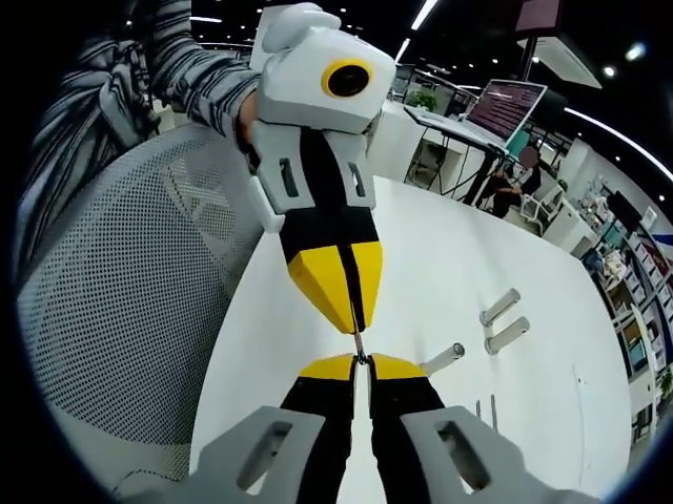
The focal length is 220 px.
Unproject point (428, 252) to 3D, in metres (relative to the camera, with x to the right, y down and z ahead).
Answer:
(0.124, -0.007, 0.336)

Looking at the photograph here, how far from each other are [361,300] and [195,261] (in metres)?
0.187

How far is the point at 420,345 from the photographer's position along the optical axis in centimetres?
22.1

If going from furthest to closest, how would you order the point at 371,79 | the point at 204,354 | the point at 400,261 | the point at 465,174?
the point at 465,174 > the point at 400,261 > the point at 204,354 > the point at 371,79

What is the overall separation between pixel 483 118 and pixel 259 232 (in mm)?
728

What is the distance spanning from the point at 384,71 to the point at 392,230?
0.274m

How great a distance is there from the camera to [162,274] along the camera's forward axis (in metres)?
0.150

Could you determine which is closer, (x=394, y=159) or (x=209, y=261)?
(x=209, y=261)

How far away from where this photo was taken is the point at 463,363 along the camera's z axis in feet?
0.699

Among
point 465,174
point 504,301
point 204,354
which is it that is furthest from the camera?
point 465,174

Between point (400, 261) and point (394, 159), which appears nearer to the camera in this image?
point (400, 261)

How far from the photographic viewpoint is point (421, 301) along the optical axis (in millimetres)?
265

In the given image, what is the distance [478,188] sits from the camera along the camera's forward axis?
682 millimetres

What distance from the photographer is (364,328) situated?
0.373 feet

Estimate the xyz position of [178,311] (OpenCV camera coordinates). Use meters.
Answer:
(-0.167, 0.053, 0.165)

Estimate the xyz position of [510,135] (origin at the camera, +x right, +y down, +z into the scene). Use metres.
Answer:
(0.401, -0.303, 0.385)

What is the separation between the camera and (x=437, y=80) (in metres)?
3.698

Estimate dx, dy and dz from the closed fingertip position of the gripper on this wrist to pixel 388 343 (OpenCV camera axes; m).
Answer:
(0.036, 0.029, 0.091)

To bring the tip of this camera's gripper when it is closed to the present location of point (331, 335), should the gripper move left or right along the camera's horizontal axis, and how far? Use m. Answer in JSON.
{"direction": "left", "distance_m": 0.022}

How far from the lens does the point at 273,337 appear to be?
19.5 centimetres

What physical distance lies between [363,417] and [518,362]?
0.778 ft

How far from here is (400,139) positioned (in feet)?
5.525

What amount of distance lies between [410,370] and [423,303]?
0.190 meters

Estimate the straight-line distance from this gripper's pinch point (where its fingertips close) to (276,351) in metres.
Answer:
0.098

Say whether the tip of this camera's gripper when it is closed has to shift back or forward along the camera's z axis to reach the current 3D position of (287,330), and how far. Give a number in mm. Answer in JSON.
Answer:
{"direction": "forward", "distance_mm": 79}

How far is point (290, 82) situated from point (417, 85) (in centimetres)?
546.6

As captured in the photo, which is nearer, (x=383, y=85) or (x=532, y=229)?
(x=383, y=85)
